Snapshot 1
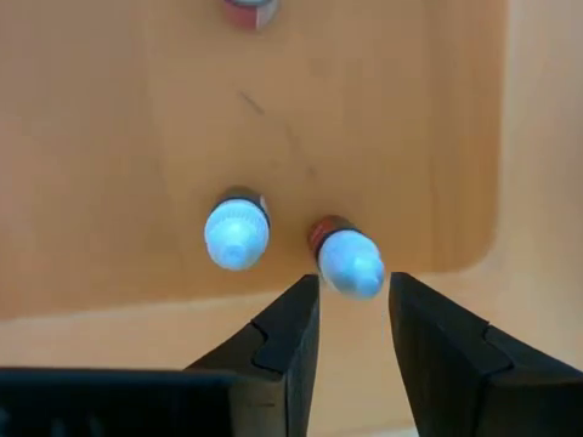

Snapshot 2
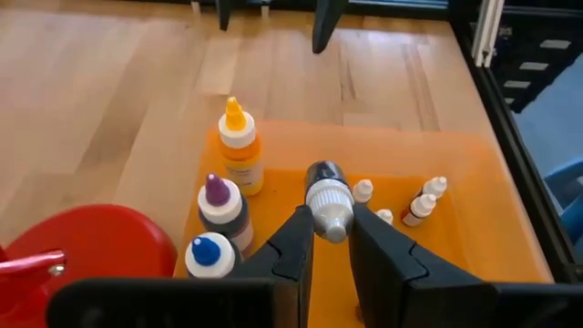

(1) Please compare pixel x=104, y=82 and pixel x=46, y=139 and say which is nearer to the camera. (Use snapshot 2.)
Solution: pixel x=46, y=139
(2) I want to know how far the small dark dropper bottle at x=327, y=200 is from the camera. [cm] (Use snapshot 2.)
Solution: 10.2cm
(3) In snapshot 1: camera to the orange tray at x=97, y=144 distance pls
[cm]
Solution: 13.2cm
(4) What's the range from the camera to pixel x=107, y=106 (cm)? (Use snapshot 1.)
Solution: 12.9cm
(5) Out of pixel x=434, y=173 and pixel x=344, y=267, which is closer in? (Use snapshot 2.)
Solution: pixel x=344, y=267
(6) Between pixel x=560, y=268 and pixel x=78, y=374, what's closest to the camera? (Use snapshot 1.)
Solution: pixel x=78, y=374
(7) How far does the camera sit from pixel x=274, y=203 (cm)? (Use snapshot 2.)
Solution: 29.4cm
